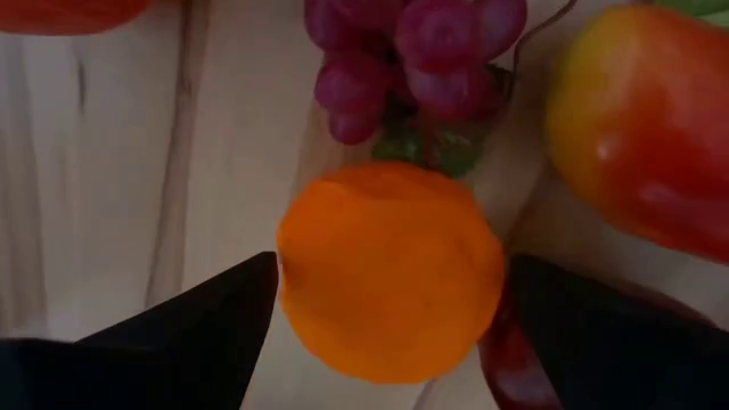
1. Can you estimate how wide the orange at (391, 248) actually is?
approx. 2.4 inches
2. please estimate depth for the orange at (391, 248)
approx. 3.7 inches
